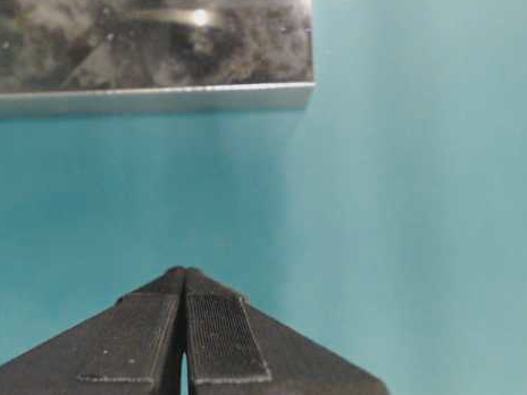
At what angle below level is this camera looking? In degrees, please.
76
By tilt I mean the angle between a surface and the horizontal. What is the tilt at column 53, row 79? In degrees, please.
1
